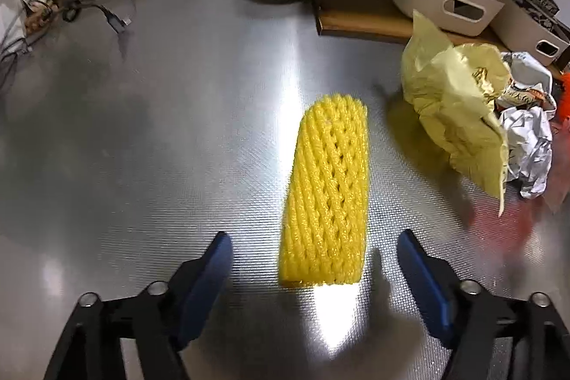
* **distance between the pale yellow plastic bag near (451, 86) and the yellow foam sleeve near (324, 219):** 4 inches
